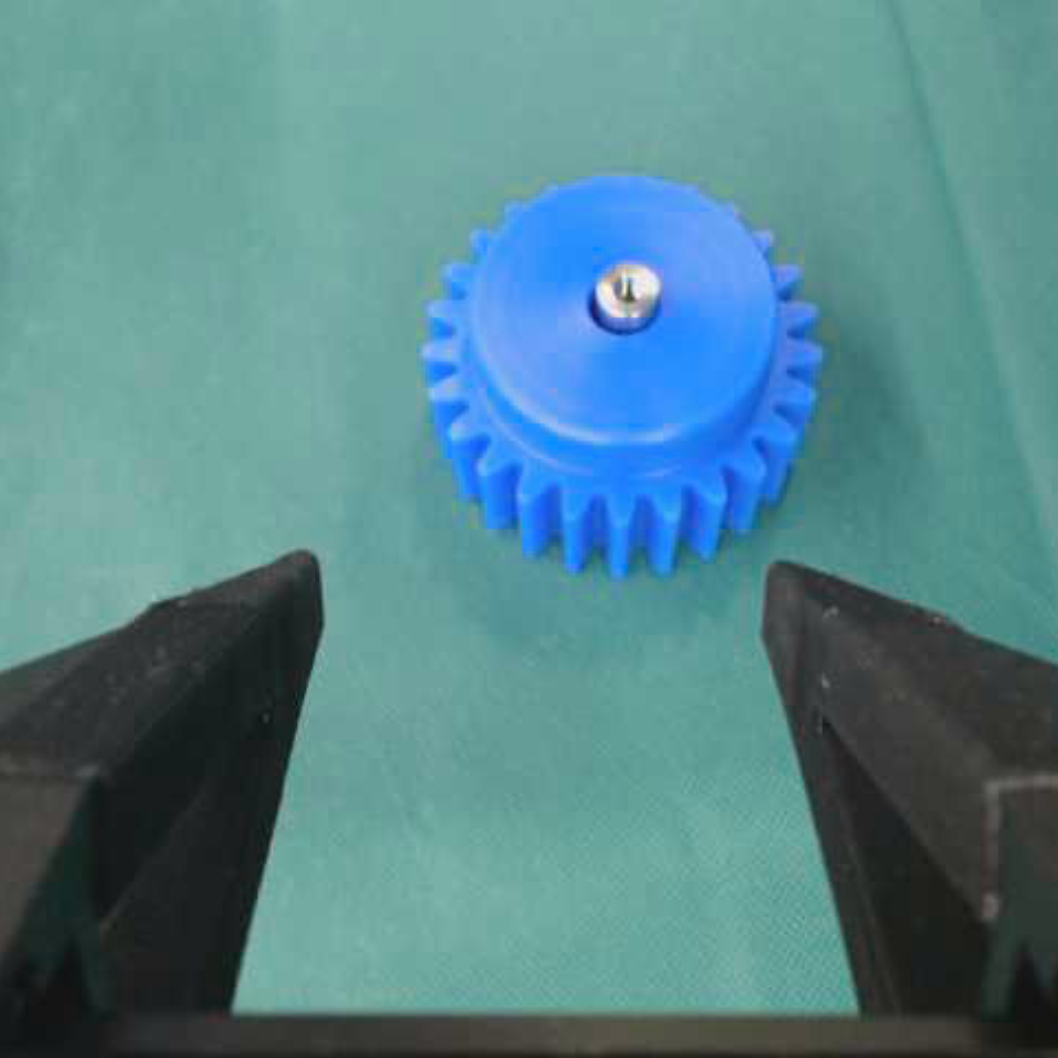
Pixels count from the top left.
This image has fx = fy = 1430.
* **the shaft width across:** 12 mm
